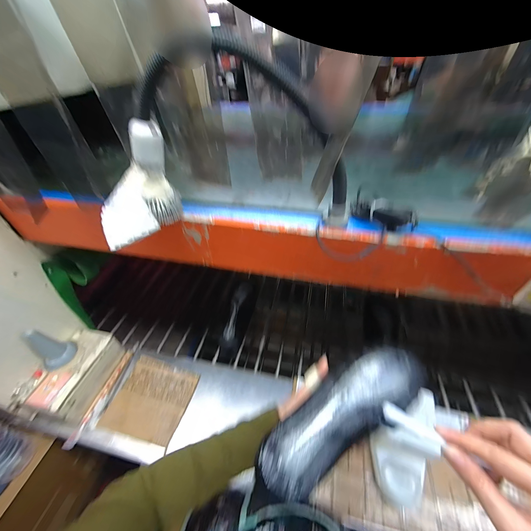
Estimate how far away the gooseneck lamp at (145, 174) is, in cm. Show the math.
Opposite edges: (101, 207), (345, 205)
Physical size ≈ 31.2 cm
Apparent size = √((345 − 101)² + (207 − 205)²) = 244 px
Focal length ≈ 240 px
Distance from the camera = focal length × physical size / apparent size = 240 × 31.2 / 244 = 30.7 cm
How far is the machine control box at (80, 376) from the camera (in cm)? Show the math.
Opposite edges: (111, 334), (49, 416)
Physical size ≈ 26.7 cm
Apparent size = √((111 − 49)² + (416 − 334)²) = 103 px
Distance from the camera = focal length × physical size / apparent size = 240 × 26.7 / 103 = 62.2 cm
